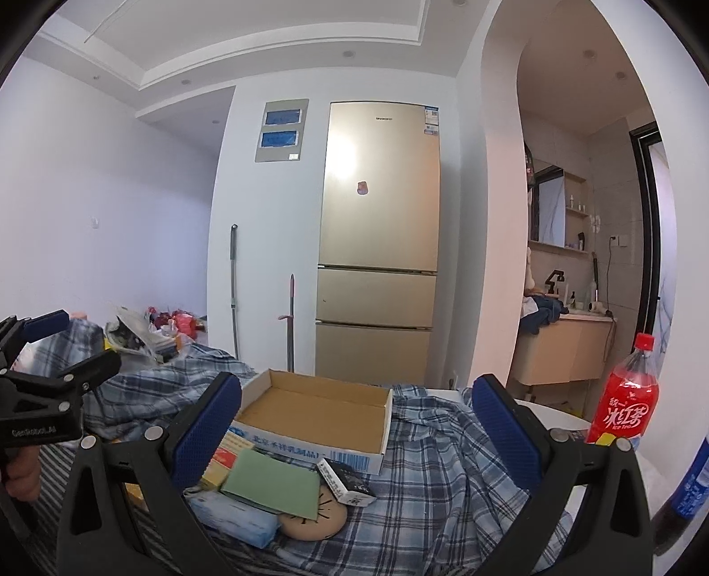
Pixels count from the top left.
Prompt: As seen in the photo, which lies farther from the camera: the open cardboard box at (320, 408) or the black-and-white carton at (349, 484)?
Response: open cardboard box

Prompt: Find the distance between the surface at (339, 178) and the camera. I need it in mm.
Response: 1162

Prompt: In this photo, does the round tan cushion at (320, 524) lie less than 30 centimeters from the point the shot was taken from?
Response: yes

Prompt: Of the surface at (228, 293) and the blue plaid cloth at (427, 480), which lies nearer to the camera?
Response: blue plaid cloth at (427, 480)

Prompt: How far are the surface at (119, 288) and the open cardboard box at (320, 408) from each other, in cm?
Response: 288.9

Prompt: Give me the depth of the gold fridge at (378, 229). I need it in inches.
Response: 46.1

